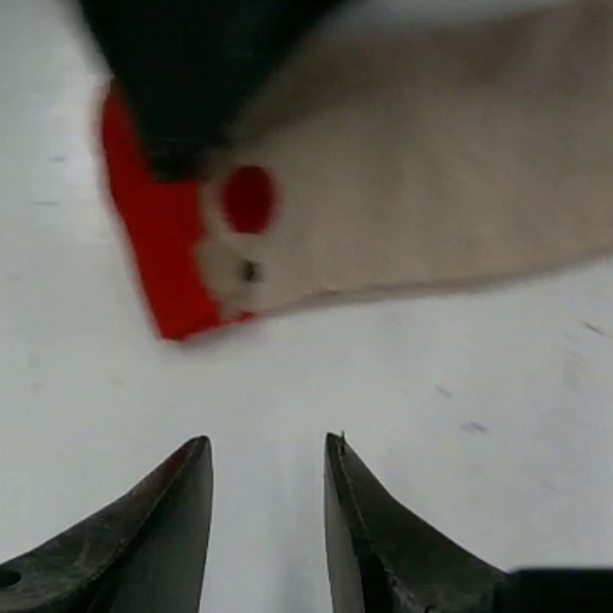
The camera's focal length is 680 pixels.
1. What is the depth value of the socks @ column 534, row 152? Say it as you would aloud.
twenty-two centimetres
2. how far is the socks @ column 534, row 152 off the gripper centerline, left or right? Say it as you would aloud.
right by nine centimetres
